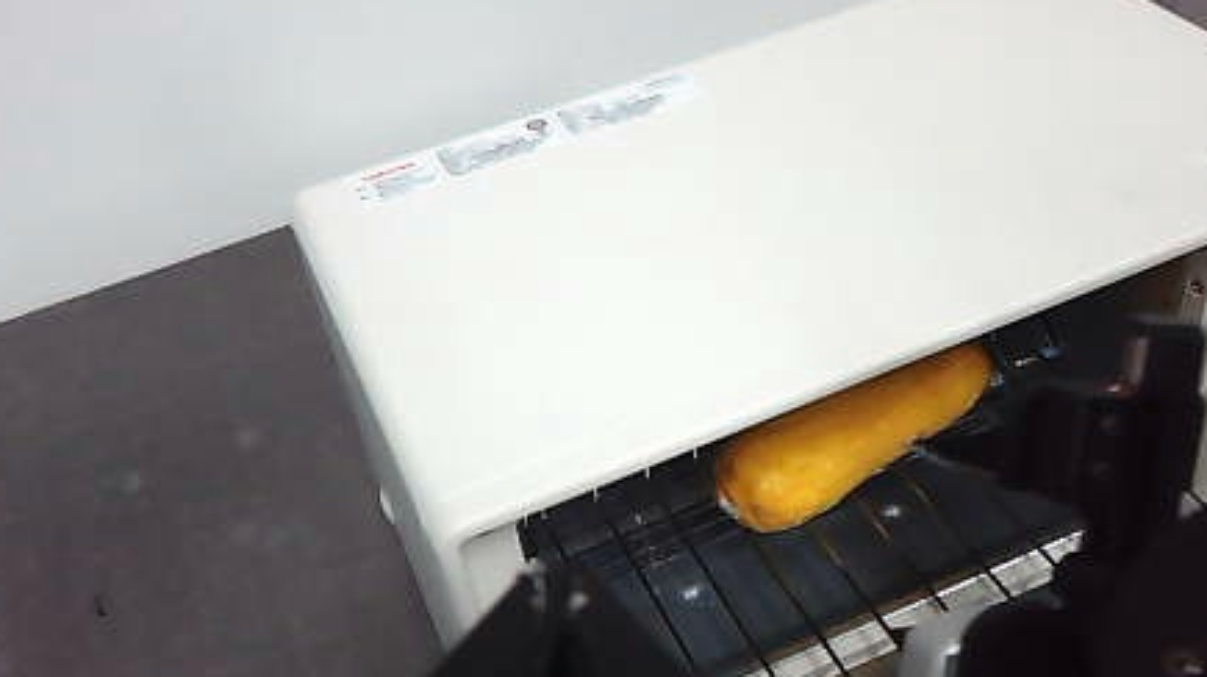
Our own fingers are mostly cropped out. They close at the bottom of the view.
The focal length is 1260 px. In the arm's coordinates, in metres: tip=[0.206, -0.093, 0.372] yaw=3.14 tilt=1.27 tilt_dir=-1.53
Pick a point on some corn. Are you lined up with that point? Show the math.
Corn: pixel (847, 439)
Where the gripper would land if lowered straight down: below the picture
Offset right in the picture ≈ 0.069 m
Offset up in the picture ≈ 0.231 m
Picture right, in the arm's axes = (cos(yaw), sin(yaw)) = (cos(3.14), sin(3.14)) = (-1.000, 0.002)
Picture up, in the arm's axes = (-sin(yaw), cos(yaw)) = (-0.002, -1.000)
Move = offset right × picture right + offset up × picture up = 0.069 × (-1.000, 0.002) + 0.231 × (-0.002, -1.000) = (-0.069, -0.231) m
Target = tip + move = (0.206, -0.093) + (-0.069, -0.231) = (0.137, -0.324) m
Distance to move = √((-0.069)² + (-0.231)²) = 0.241 m
Lined up (within 0.02 m)? 0.241 ≥ 0.02, so no
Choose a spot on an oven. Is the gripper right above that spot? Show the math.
Oven: pixel (814, 206)
Where the gripper would land if lowered straight down: below the picture
Offset right in the picture ≈ 0.071 m
Offset up in the picture ≈ 0.303 m
Picture right, in the arm's axes = (cos(yaw), sin(yaw)) = (cos(3.14), sin(3.14)) = (-1.000, 0.002)
Picture up, in the arm's axes = (-sin(yaw), cos(yaw)) = (-0.002, -1.000)
Move = offset right × picture right + offset up × picture up = 0.071 × (-1.000, 0.002) + 0.303 × (-0.002, -1.000) = (-0.072, -0.303) m
Target = tip + move = (0.206, -0.093) + (-0.072, -0.303) = (0.134, -0.396) m
Distance to move = √((-0.072)² + (-0.303)²) = 0.311 m
Lined up (within 0.02 m)? 0.311 ≥ 0.02, so no
